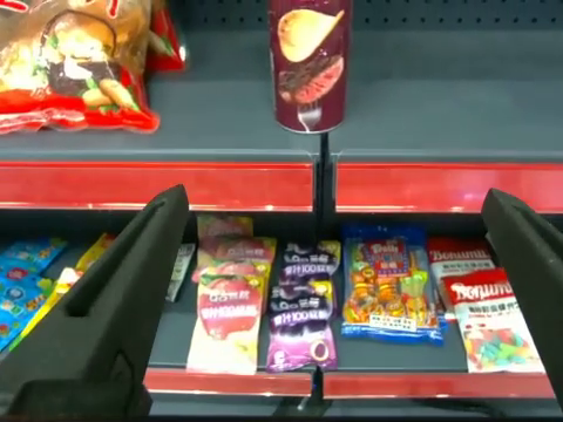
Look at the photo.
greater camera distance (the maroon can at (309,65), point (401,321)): Point (401,321).
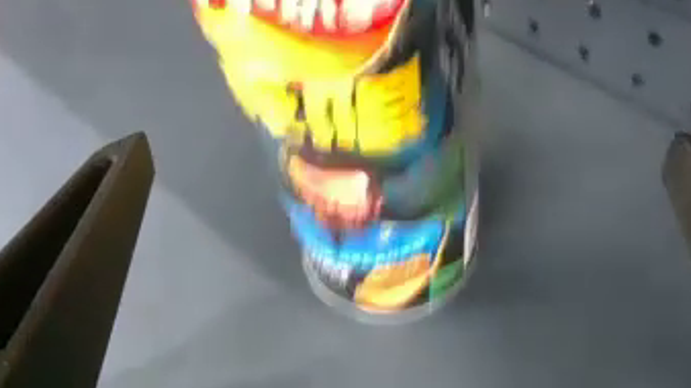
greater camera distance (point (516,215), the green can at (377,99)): Point (516,215).
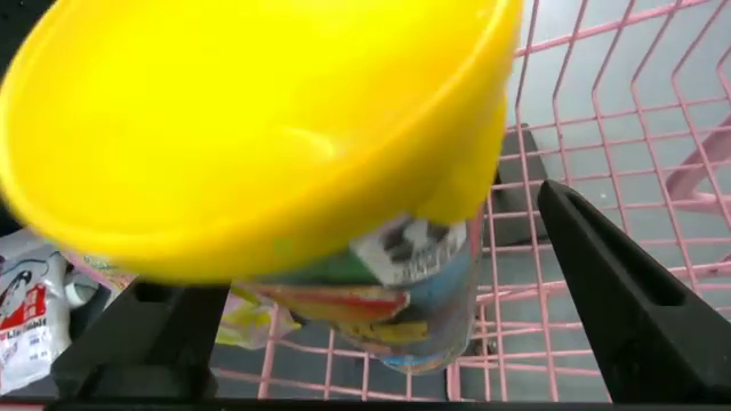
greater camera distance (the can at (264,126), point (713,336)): Point (713,336).
